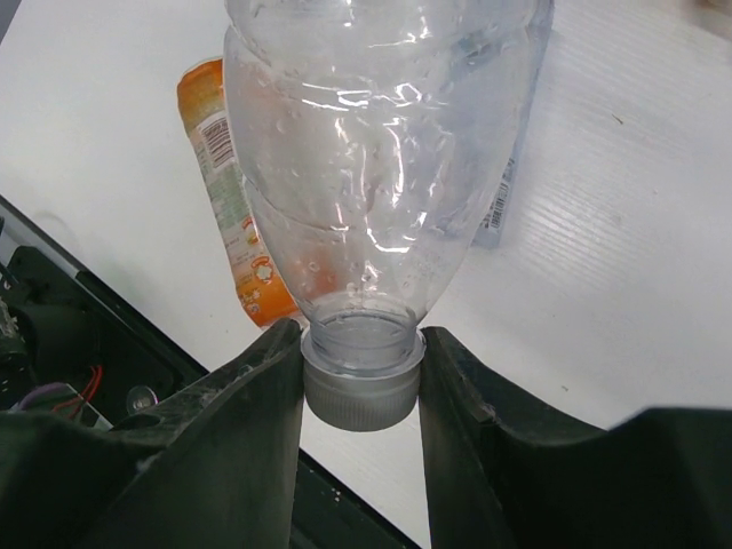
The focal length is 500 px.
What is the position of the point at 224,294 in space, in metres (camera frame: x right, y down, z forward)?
(-0.109, 0.015, 0.381)

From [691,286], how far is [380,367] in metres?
0.250

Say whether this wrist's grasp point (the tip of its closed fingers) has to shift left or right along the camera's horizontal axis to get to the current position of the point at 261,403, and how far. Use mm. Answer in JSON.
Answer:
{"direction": "left", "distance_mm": 17}

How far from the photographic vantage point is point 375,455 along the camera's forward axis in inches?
13.48

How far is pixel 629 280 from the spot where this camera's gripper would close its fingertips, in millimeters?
219

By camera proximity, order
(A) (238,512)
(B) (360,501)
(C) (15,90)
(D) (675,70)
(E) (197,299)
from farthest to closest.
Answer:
1. (C) (15,90)
2. (E) (197,299)
3. (B) (360,501)
4. (D) (675,70)
5. (A) (238,512)

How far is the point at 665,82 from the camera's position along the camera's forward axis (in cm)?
29.3

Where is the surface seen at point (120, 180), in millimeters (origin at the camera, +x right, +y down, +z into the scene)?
(-206, -79, 414)

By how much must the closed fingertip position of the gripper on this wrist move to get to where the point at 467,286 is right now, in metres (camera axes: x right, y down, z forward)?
(0.068, -0.010, 0.176)

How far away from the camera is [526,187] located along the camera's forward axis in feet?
1.037

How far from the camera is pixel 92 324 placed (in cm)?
40.3

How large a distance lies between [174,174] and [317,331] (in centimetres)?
32.0

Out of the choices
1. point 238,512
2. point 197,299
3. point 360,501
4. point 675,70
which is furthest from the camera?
point 197,299

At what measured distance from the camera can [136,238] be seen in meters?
0.407

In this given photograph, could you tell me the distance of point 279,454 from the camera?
100 mm

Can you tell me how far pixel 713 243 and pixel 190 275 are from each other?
35.9 centimetres

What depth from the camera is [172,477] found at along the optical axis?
0.049 metres

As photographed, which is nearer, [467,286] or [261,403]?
[261,403]

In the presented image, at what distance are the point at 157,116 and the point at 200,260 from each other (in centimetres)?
12.7

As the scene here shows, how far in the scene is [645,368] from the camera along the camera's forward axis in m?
0.293

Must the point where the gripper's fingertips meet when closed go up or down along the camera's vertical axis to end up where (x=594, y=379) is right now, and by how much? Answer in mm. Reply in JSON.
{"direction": "down", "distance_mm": 47}

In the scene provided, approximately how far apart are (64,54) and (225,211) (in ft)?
0.873

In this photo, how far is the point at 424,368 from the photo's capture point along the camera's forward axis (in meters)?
0.123

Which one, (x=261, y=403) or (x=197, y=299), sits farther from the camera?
(x=197, y=299)

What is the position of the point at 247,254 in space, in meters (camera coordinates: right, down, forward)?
(-0.073, -0.012, 0.305)

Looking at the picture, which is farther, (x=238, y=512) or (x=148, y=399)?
(x=148, y=399)
